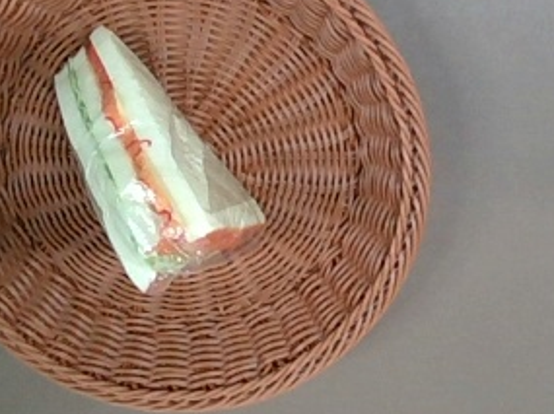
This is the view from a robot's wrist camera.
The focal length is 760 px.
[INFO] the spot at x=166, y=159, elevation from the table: 4.0 in
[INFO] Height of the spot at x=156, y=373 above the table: 1.4 in
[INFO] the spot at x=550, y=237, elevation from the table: 0.0 in
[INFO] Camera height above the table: 18.3 in
